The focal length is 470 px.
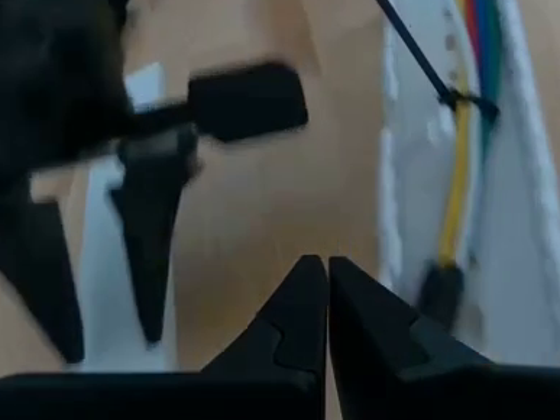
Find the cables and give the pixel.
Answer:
(476, 7)

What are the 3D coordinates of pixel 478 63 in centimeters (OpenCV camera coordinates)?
(9.8, -7.3, 23.1)

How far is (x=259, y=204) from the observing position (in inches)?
9.19

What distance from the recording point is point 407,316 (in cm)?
7.6

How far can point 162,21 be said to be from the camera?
384mm

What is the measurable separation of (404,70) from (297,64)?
0.222 feet

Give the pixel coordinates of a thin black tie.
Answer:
(450, 99)

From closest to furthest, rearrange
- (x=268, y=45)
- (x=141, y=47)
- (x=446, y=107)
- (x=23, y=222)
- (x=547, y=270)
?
(x=547, y=270) → (x=23, y=222) → (x=446, y=107) → (x=268, y=45) → (x=141, y=47)

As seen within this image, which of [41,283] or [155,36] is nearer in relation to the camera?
[41,283]

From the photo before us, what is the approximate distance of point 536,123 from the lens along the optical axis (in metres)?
0.199

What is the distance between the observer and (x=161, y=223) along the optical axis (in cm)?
19.4

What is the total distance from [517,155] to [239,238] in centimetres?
12.7

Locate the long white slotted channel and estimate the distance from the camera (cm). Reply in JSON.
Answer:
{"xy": [531, 248], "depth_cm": 17.2}

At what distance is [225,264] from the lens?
0.725 ft

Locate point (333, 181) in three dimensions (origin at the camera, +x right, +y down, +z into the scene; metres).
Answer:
(0.025, -0.013, 0.225)

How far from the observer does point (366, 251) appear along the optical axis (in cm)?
19.8

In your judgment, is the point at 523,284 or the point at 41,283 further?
the point at 41,283

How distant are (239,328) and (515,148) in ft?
0.455

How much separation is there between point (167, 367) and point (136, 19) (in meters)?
0.317

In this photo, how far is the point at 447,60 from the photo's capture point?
239 mm
